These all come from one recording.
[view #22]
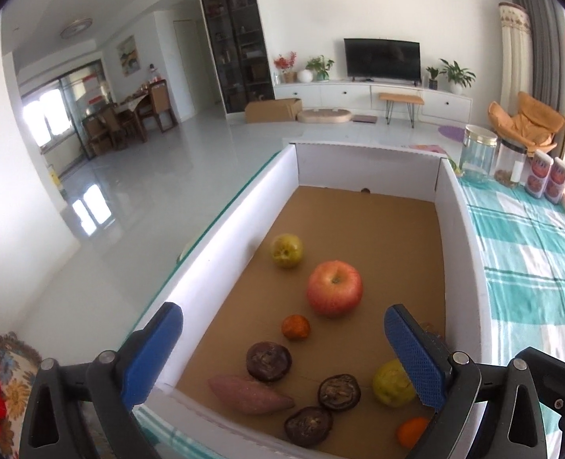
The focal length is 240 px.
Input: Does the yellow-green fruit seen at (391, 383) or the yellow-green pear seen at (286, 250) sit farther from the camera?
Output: The yellow-green pear
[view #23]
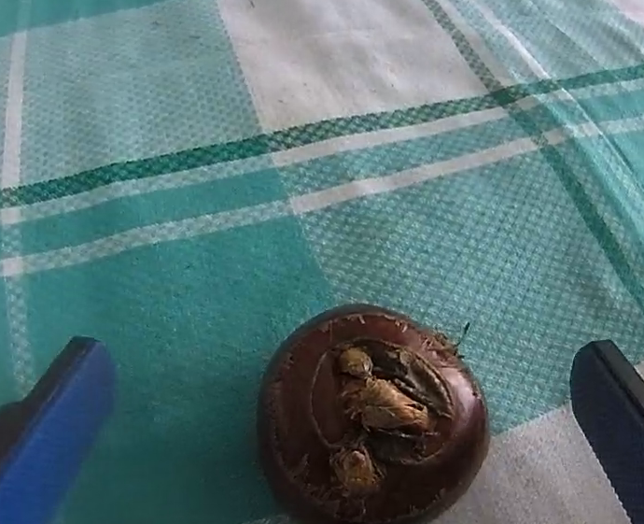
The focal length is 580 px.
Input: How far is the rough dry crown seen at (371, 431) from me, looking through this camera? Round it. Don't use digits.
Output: Ten centimetres
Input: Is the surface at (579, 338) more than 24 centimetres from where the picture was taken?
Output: No
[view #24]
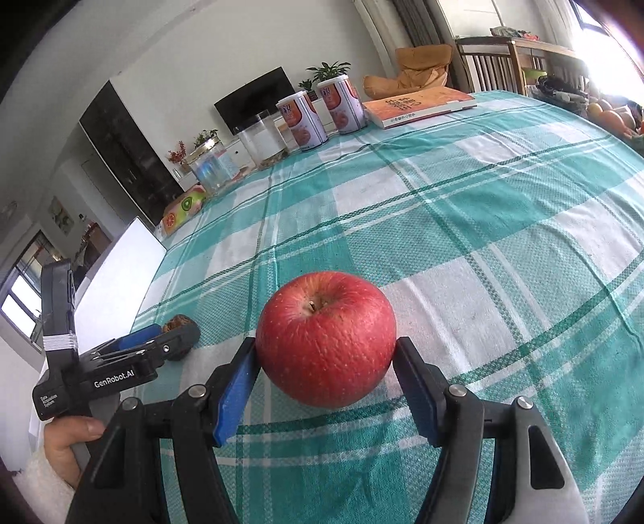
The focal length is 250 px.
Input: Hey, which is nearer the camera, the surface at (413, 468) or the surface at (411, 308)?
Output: The surface at (413, 468)
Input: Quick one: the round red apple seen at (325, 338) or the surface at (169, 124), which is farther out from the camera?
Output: The surface at (169, 124)
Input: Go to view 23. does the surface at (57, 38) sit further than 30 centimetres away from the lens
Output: No
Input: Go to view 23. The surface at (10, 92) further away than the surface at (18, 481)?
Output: Yes
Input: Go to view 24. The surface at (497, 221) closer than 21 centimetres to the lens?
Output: Yes
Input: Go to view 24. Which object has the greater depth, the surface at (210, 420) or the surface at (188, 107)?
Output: The surface at (188, 107)
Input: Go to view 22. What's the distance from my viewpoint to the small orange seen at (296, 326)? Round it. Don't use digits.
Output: Twenty-six centimetres
